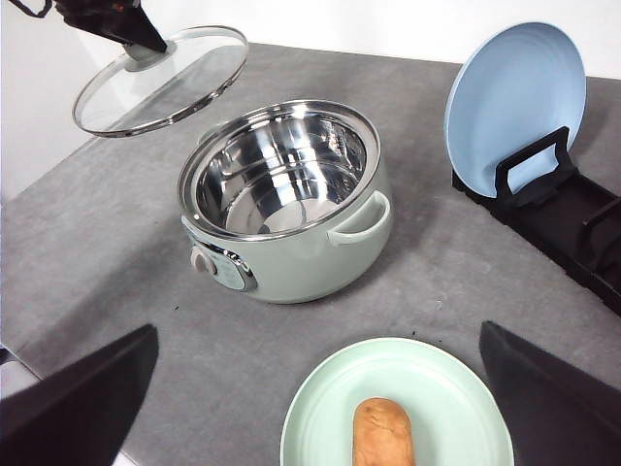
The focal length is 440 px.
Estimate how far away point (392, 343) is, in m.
0.448
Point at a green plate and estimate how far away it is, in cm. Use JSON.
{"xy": [458, 424], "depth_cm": 39.9}
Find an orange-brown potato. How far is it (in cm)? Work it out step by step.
Location: (382, 429)
Edge pixels: (353, 432), (410, 432)
Apparent size = 410 - 353 = 57 px
Real size ~ 4.7 cm
Depth = focal length * real size / apparent size = 440 * 4.7 / 57 = 36.3 cm
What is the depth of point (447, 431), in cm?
39.8
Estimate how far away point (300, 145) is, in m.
0.580
